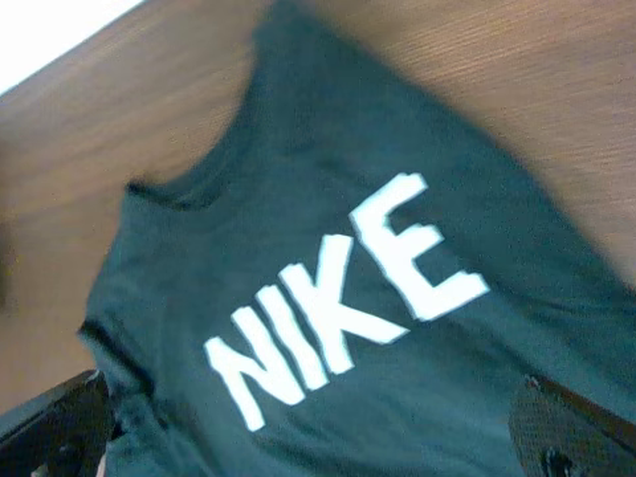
### Tell me which of point (x=319, y=321) and point (x=167, y=362) sits nearer to the lens.
A) point (x=167, y=362) B) point (x=319, y=321)
B

### point (x=212, y=330) further from lens than point (x=369, y=375)
A) No B) Yes
B

### Report the depth value at point (x=102, y=180).
A) 149.5 centimeters B) 277.6 centimeters C) 43.3 centimeters D) 80.5 centimeters
C

